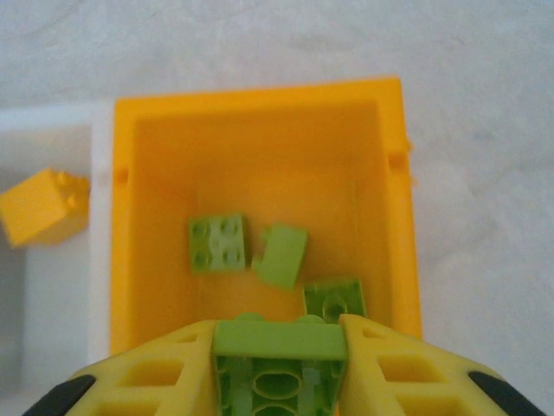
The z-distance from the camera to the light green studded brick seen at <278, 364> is 79 mm.
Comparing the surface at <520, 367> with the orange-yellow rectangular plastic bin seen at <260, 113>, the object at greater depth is the surface at <520, 367>.
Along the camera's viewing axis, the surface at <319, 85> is 138 mm out.
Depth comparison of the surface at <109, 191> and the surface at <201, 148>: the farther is the surface at <201, 148>.
